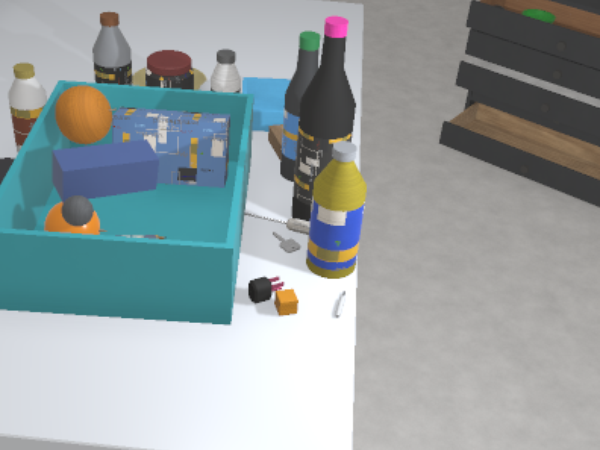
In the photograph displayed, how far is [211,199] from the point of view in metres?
1.265

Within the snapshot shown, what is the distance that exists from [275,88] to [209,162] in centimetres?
34.6

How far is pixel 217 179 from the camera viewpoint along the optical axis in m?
1.257

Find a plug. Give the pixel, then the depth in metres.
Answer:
(262,288), 1.063 metres

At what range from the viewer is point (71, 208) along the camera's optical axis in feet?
3.430

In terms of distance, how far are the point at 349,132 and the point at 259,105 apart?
410mm

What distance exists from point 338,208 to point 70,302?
355 mm

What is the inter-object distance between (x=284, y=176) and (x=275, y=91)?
0.273 metres

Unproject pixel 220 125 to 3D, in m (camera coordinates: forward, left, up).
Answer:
(1.230, 0.117, 0.146)

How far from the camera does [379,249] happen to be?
2.328 meters

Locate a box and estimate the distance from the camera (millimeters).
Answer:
[179,143], 1239 millimeters

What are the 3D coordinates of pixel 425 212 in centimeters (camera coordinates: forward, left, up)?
(249.5, -37.2, 3.6)

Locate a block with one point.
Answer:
(105, 170)

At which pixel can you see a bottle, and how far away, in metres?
(337,215), 1.073 metres

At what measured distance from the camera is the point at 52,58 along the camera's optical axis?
163.1cm

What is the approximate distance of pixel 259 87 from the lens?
1.542 m

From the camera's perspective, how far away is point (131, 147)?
1139mm

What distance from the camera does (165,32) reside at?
1771mm
